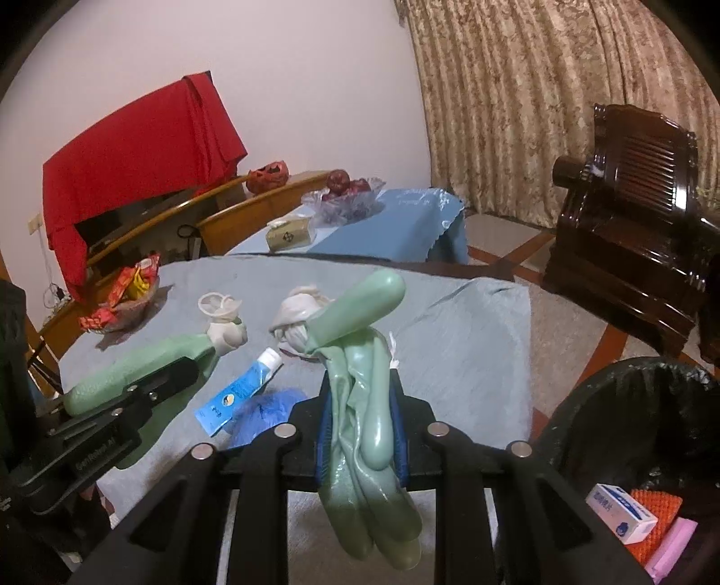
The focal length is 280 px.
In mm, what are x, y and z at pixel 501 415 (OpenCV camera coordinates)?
(128, 98, 214)

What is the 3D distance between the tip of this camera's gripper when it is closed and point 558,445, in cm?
17.3

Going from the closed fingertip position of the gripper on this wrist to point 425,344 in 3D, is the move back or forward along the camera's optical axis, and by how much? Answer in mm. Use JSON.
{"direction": "forward", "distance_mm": 190}

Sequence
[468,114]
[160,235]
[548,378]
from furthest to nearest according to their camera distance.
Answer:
1. [468,114]
2. [160,235]
3. [548,378]

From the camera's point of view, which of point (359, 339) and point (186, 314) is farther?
point (186, 314)

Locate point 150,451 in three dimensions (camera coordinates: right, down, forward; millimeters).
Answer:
(-272, 187, 244)

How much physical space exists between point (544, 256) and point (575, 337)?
0.704m

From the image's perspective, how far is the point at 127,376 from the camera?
0.121 meters

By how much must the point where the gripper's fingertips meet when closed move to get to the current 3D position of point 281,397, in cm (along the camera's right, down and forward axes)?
(-7.9, 5.3, 12.9)

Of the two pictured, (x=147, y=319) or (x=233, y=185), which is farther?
(x=233, y=185)

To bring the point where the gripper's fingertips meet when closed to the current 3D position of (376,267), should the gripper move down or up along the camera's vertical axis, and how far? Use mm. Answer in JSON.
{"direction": "up", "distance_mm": 107}

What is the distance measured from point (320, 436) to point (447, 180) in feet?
8.583

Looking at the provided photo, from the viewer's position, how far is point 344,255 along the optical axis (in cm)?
59.4

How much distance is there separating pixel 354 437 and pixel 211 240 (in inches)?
55.01

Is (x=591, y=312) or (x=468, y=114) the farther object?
(x=468, y=114)

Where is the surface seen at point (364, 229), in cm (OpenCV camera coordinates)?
(1.2, -20.3, 71.0)

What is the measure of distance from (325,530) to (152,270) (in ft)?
2.426

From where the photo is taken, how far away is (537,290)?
1.129 m

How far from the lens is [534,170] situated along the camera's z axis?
1.545 metres

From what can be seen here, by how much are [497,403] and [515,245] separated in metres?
1.638

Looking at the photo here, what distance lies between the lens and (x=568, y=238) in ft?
2.962

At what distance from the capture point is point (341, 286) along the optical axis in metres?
0.471

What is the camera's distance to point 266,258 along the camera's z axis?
0.648 meters

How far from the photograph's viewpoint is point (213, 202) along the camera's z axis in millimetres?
1230

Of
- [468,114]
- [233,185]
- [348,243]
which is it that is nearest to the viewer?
[348,243]

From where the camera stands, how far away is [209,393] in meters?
0.320

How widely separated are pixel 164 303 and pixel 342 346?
70.8 centimetres
